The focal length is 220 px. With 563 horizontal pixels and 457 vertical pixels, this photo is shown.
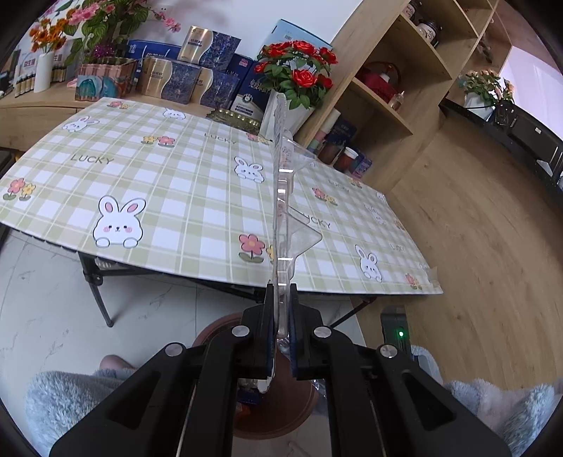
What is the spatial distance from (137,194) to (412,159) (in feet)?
3.541

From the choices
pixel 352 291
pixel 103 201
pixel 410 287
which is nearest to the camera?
pixel 103 201

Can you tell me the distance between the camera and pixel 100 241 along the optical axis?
19.5 centimetres

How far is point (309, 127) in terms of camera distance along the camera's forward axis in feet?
2.425

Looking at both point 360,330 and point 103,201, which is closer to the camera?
point 103,201

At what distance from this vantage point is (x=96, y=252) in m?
0.184

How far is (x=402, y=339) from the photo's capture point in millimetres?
181

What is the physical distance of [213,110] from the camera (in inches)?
29.51

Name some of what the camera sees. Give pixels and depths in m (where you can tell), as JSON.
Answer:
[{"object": "checked table", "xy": [169, 190], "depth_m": 0.310}, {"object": "clear plastic tray", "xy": [286, 197]}, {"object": "white pot", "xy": [297, 118], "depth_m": 0.695}]

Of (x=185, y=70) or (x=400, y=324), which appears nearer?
(x=400, y=324)

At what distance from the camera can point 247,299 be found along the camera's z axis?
0.813 metres

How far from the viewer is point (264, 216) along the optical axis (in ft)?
1.261

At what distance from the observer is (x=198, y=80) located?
66.2 cm

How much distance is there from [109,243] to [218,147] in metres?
0.363

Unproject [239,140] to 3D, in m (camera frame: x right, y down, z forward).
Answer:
(-0.116, -0.270, 0.576)

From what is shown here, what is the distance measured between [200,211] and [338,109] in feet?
3.257

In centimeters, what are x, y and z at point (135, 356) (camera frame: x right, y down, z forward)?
(-43.1, 36.8, 46.2)

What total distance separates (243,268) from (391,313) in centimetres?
19.3
